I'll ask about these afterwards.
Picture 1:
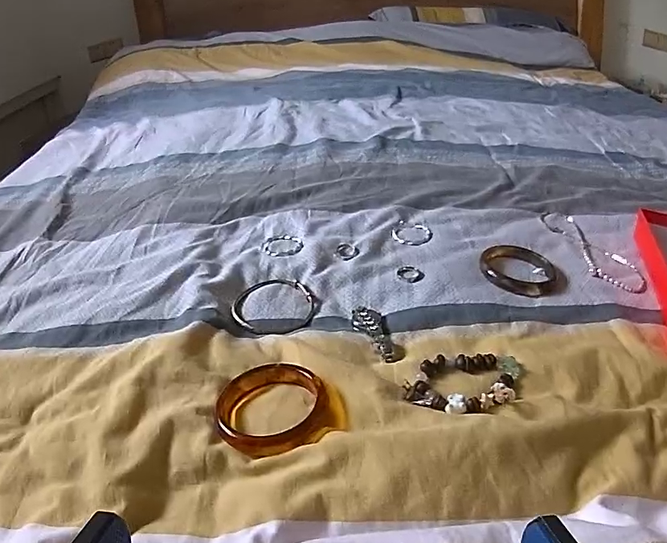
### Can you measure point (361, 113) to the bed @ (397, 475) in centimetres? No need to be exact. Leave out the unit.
78

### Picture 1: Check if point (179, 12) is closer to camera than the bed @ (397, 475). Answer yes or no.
No.

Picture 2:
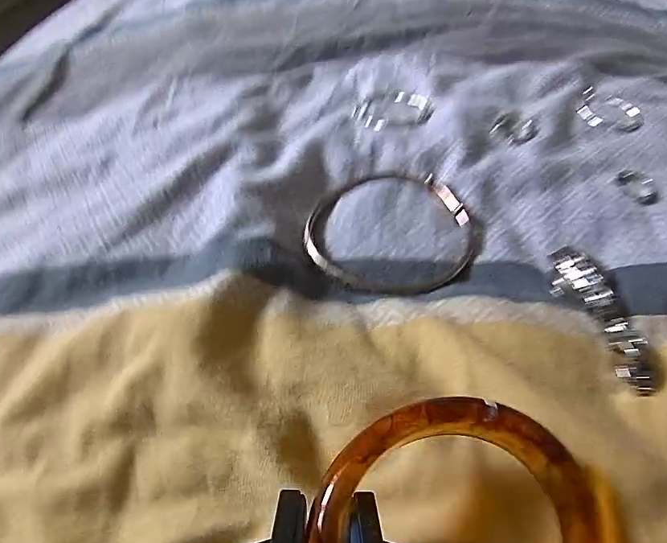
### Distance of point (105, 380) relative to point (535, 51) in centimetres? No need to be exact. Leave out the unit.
33

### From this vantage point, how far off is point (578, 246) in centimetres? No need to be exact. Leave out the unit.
18

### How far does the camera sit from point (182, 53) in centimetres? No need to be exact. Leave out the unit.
38

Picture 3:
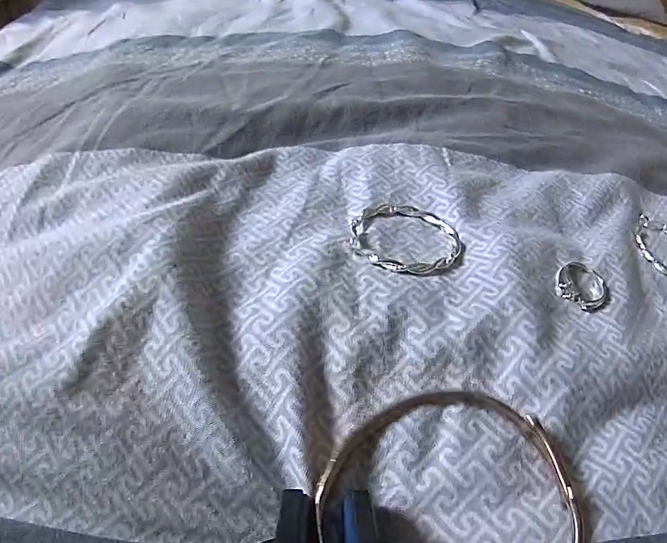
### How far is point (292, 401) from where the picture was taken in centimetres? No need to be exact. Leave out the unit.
12

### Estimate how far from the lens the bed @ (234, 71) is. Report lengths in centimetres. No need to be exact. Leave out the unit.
32

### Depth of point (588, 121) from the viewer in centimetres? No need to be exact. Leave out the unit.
30

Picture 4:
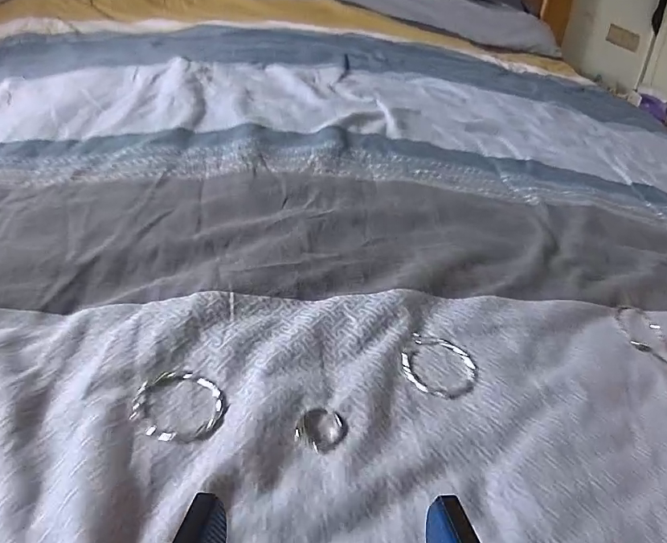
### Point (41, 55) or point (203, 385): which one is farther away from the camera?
point (41, 55)

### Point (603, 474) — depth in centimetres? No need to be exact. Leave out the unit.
20

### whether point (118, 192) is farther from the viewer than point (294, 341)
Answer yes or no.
Yes.

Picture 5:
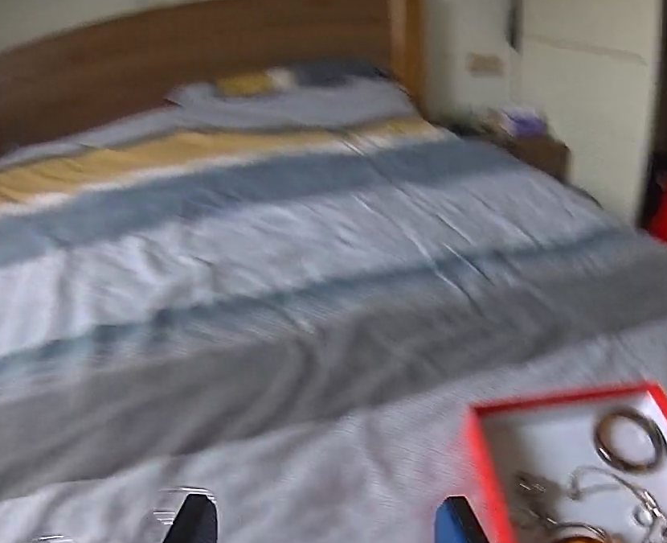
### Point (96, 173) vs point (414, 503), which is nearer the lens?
point (414, 503)

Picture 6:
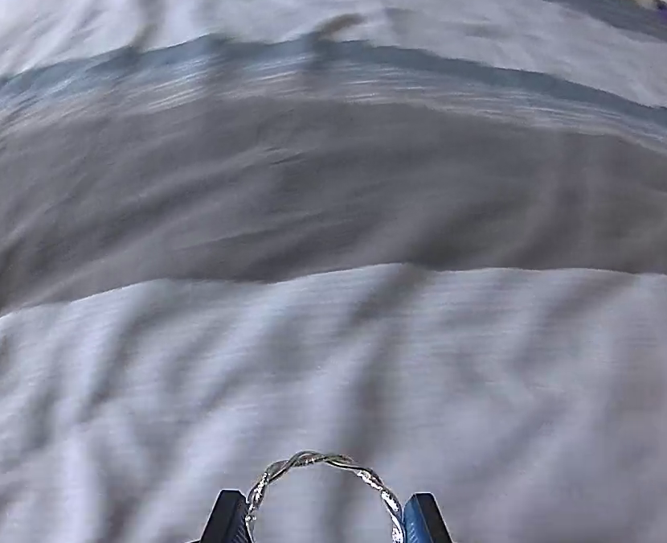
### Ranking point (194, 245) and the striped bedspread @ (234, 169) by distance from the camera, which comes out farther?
striped bedspread @ (234, 169)

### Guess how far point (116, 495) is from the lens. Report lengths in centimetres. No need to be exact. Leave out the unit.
15

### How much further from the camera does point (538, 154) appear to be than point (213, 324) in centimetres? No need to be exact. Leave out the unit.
13

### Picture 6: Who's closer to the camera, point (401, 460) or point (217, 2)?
point (401, 460)

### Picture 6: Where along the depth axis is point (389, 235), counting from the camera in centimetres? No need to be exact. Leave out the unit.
25

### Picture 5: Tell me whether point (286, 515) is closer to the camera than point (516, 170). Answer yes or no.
Yes.

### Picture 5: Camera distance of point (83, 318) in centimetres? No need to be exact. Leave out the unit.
62

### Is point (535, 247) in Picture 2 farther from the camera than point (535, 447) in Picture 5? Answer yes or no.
No.

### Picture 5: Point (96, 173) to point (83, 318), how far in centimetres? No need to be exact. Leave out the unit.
74

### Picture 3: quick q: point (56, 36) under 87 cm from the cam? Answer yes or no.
Yes.

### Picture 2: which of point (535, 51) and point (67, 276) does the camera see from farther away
point (535, 51)

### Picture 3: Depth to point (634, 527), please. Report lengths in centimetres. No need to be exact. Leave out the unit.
10

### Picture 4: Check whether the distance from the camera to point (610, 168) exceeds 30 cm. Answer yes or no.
Yes.

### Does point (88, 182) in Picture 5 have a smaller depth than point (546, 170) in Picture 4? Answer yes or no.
No.

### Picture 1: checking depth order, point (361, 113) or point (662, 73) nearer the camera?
point (361, 113)

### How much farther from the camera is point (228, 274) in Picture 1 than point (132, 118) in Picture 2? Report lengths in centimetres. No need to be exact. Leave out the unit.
14

